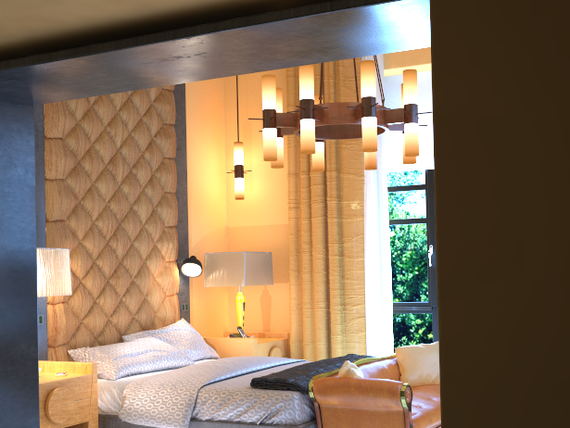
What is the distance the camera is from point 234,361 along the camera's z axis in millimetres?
5844

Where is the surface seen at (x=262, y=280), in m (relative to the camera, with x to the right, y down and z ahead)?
(-0.20, 0.59, 7.29)

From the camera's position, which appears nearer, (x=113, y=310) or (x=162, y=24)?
(x=162, y=24)

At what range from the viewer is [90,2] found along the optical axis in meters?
2.92

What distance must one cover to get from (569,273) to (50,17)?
6.98 feet

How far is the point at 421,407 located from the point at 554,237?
3.43 m

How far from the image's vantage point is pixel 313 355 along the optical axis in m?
7.23

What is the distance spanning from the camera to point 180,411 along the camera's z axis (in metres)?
5.07

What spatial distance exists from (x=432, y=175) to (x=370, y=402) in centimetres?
305

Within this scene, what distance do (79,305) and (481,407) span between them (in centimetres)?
456

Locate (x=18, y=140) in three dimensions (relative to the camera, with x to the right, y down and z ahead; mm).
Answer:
(-1295, -355, 4086)

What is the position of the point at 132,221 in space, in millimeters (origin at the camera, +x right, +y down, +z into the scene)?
(-1210, 65, 6589)

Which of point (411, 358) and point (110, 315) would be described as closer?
point (411, 358)

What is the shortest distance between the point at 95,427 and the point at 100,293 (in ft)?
4.28

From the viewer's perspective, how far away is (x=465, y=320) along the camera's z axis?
1.93m

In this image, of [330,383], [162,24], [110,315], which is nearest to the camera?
[162,24]

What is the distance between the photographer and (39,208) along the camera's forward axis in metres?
5.79

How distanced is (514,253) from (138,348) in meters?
4.62

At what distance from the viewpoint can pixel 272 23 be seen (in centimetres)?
288

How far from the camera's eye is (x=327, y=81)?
7.31 meters

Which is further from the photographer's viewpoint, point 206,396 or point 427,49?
point 427,49

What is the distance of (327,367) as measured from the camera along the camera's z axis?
17.9 feet

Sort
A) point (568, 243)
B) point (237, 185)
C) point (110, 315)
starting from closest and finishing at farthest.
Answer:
point (568, 243), point (110, 315), point (237, 185)
